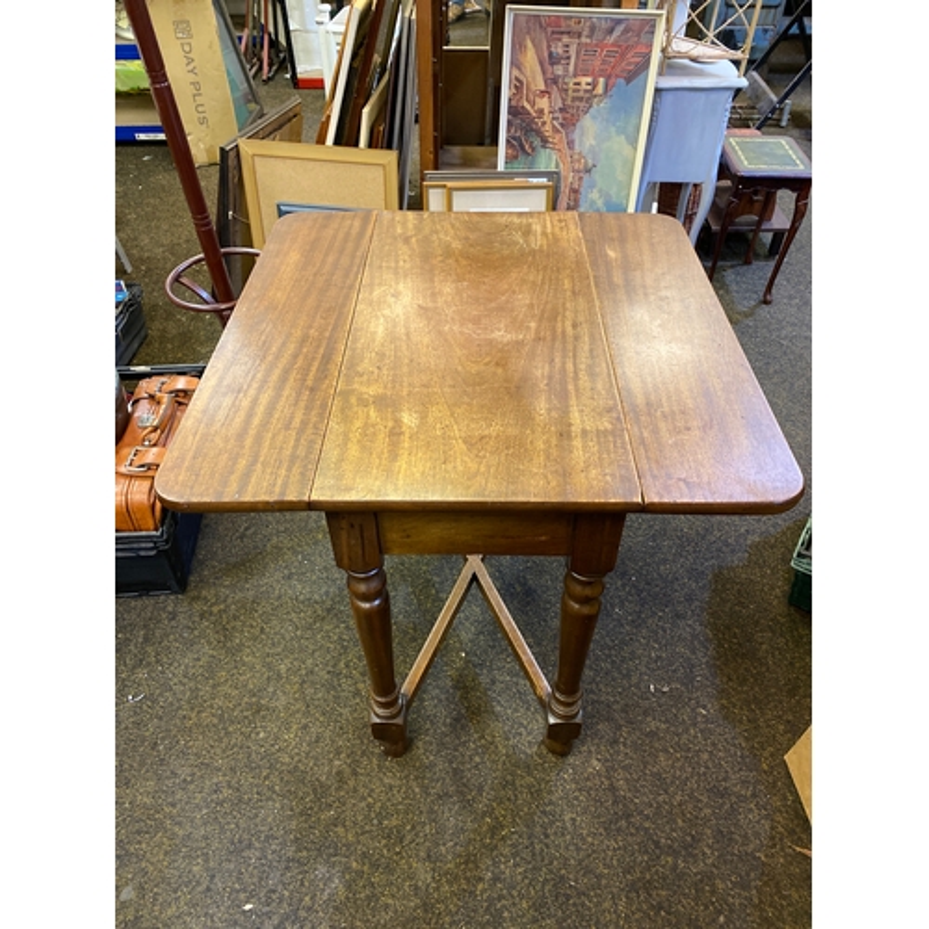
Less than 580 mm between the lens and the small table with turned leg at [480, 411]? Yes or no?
no
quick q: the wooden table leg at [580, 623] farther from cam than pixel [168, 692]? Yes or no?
no
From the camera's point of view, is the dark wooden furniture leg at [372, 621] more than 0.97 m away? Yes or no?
yes
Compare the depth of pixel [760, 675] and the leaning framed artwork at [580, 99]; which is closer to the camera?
pixel [760, 675]
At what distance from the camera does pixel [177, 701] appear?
approx. 193.5 cm
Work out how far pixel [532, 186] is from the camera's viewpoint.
approx. 253.1 cm
